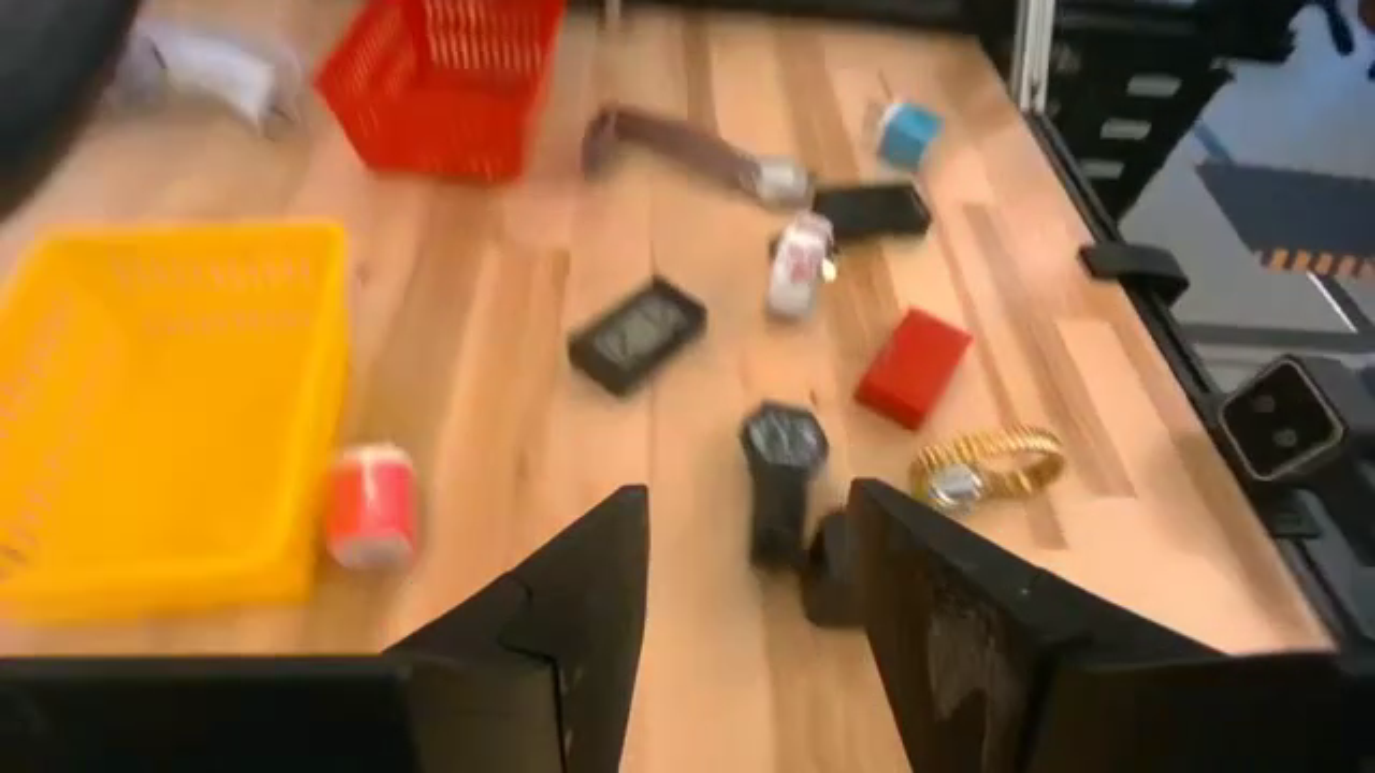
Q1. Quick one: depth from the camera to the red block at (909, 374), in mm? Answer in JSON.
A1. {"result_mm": 323}

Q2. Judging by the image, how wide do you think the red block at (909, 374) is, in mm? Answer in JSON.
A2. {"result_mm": 33}

